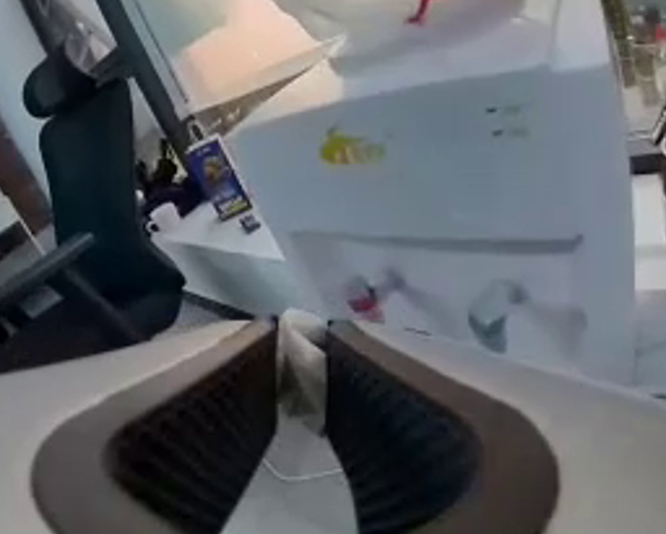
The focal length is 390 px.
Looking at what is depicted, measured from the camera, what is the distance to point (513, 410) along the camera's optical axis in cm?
6.7

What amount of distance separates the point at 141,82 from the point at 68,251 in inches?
37.82

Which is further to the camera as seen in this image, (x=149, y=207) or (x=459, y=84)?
(x=149, y=207)

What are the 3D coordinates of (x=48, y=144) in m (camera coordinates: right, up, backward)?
(-0.917, 0.337, -1.040)

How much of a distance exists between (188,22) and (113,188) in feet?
2.11

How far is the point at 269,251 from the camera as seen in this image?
1080mm

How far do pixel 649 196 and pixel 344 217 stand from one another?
0.67m

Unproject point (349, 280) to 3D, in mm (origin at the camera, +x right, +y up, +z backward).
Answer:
(15, -12, -353)

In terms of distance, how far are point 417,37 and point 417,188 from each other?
10.8 centimetres

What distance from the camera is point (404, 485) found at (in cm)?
8.5

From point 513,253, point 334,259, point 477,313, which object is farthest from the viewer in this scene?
point 334,259

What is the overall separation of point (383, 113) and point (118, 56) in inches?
62.97

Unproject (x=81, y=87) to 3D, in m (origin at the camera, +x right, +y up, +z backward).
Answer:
(-0.693, 0.451, -0.870)

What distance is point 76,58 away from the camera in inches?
31.86

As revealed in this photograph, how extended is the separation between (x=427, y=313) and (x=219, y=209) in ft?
3.66

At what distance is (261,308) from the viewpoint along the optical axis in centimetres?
135.9

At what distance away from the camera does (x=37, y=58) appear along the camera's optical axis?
164.4cm

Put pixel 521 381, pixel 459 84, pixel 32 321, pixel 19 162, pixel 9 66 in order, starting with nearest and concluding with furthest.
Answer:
pixel 521 381, pixel 459 84, pixel 32 321, pixel 9 66, pixel 19 162

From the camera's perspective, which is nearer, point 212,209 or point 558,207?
point 558,207

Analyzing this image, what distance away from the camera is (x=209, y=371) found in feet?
0.27

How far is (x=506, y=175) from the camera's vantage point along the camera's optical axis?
19.8 cm

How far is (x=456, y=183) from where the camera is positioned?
21.9cm

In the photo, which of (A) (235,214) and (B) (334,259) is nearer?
(B) (334,259)
